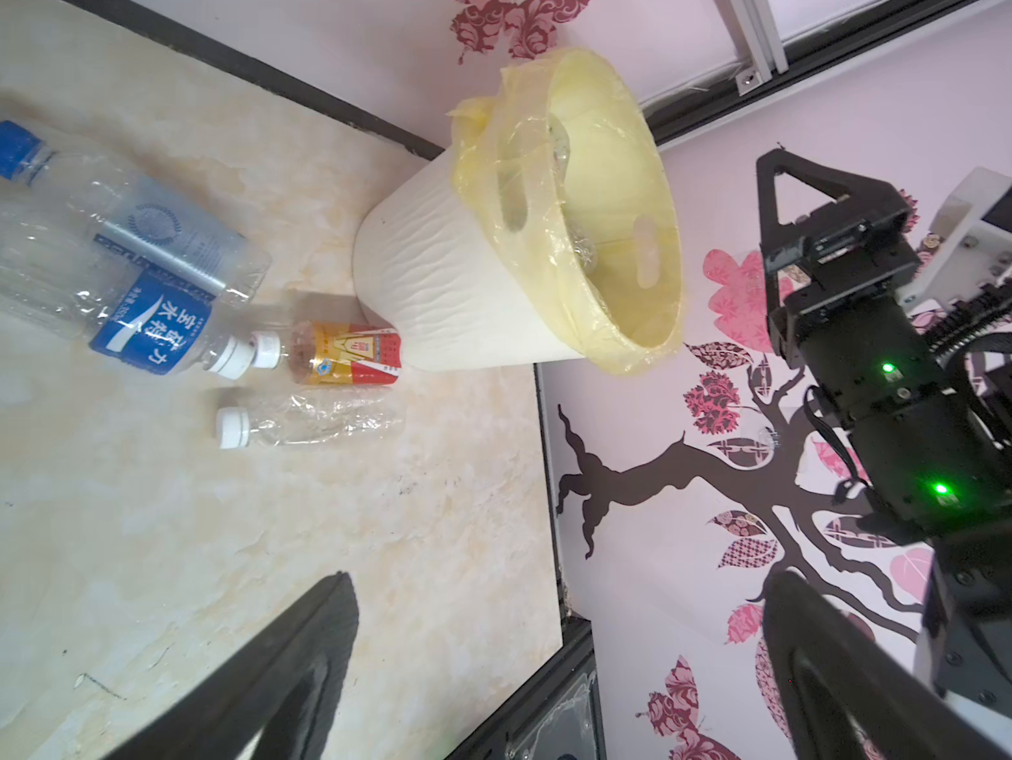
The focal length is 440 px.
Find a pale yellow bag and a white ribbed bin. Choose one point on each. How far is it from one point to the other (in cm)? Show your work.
Pale yellow bag: at (572, 120), depth: about 47.6 cm
White ribbed bin: at (434, 282), depth: about 40.7 cm
Gap across the image: about 21.9 cm
Depth gap = 47.6 - 40.7 = 6.9 cm
Straight-line distance = sqrt(gap across the image^2 + depth gap^2) = sqrt(21.9^2 + 6.9^2) = 23.0 cm
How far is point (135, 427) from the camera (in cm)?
33.3
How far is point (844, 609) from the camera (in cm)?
53.9
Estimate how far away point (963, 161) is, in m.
0.480
